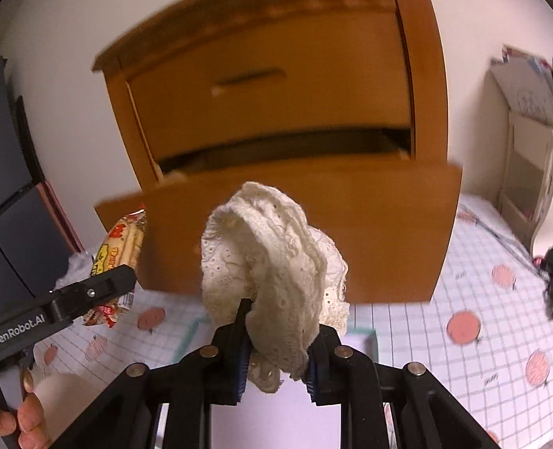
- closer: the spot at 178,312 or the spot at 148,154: spot at 148,154
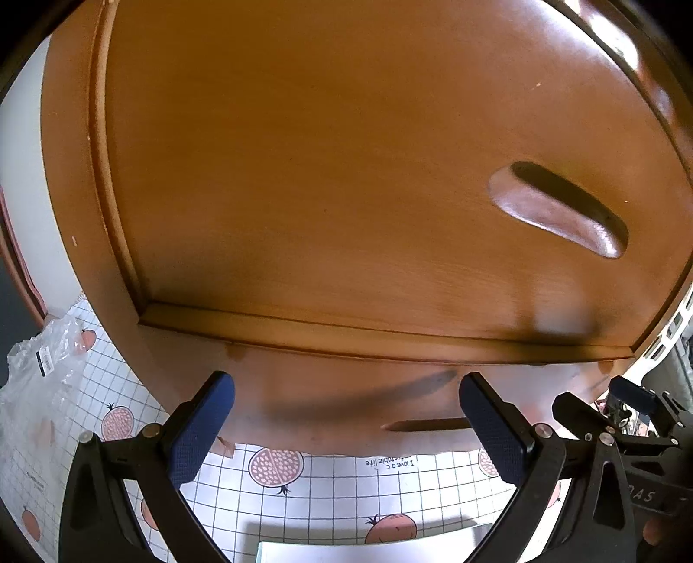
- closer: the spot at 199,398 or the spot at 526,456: spot at 526,456
